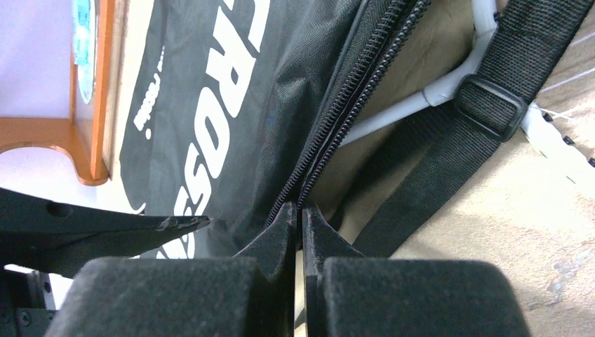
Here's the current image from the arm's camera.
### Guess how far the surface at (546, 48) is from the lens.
It's 9.3 cm away.

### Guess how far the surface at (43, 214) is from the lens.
It's 11.9 cm away.

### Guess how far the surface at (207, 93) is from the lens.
It's 20.8 cm away.

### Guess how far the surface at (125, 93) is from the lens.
It's 39.9 cm away.

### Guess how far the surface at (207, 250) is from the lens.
It's 21.6 cm away.

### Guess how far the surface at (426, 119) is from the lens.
It's 12.6 cm away.

